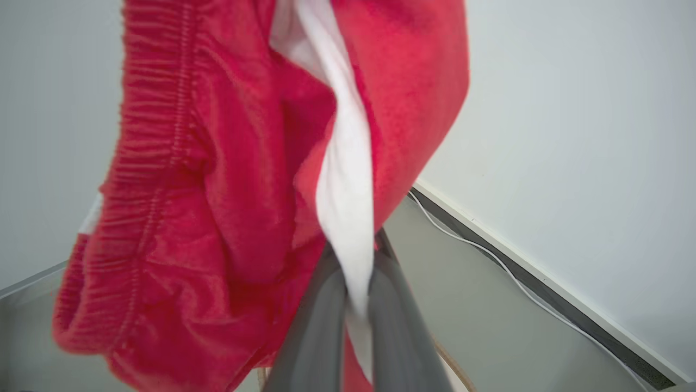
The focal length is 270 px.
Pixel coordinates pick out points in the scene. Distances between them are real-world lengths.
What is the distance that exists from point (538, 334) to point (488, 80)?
51.2 centimetres

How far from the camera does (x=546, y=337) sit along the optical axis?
0.528 m

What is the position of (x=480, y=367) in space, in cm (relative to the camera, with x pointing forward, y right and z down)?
(48.3, 24.5, 31.8)

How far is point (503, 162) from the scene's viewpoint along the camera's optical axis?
1.732 feet

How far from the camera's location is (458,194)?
64.2 centimetres

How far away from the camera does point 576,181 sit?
1.425 feet

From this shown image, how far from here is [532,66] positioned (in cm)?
43.4

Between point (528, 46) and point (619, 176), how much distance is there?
24.5cm

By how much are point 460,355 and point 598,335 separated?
25.5cm

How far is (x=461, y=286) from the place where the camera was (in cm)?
61.0

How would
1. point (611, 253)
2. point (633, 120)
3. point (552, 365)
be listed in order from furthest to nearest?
point (552, 365)
point (611, 253)
point (633, 120)

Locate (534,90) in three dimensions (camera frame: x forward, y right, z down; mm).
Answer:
(443, 313, -175)

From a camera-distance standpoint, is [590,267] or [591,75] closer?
[591,75]

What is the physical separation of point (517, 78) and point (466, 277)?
16.96 inches

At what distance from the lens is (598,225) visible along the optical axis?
1.398 feet

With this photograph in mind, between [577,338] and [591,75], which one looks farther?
[577,338]

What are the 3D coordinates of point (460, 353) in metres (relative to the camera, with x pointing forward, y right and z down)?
(0.501, 0.214, 0.300)

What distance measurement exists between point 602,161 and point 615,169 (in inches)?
0.78

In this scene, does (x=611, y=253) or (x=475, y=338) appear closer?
(x=611, y=253)

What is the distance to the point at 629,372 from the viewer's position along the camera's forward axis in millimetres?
437

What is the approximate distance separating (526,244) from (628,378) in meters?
0.277

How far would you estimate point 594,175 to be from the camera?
411mm

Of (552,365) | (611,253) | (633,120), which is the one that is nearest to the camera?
(633,120)
